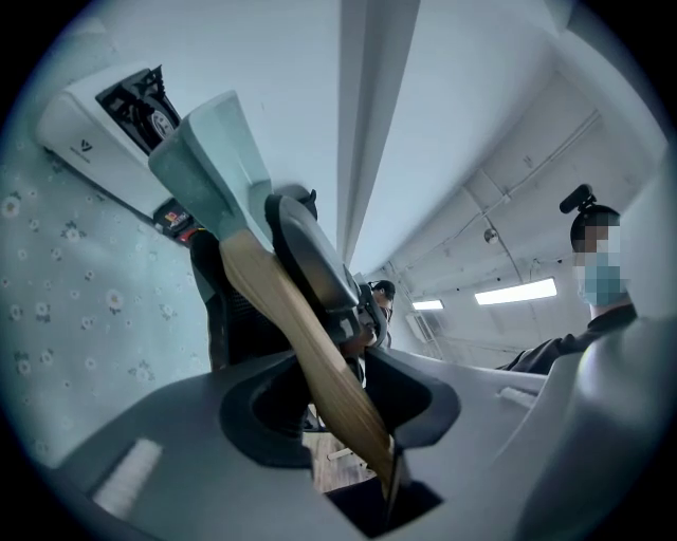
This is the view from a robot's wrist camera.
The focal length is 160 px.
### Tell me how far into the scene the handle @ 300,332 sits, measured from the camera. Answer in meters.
Approximately 0.074 m.

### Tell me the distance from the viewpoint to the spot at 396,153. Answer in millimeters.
I'd say 649 mm.

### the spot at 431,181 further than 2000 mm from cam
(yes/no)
no

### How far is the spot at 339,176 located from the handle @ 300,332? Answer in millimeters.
roughly 959 mm

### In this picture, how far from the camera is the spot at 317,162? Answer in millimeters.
About 678 mm from the camera.

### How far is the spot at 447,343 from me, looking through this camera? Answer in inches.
154.3 in, roughly.

